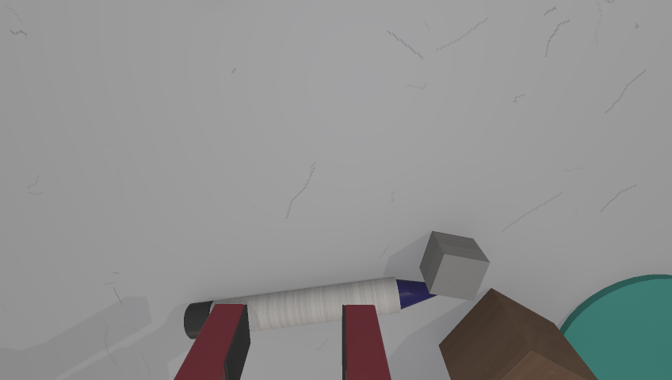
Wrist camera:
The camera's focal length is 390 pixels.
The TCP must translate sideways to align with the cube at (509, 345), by 3.5 inches to the right.
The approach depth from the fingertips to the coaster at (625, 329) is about 2.5 inches.
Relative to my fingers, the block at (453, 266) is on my right.
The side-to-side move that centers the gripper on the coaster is 6.5 inches to the right.
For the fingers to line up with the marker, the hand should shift 0.1 inches to the right.
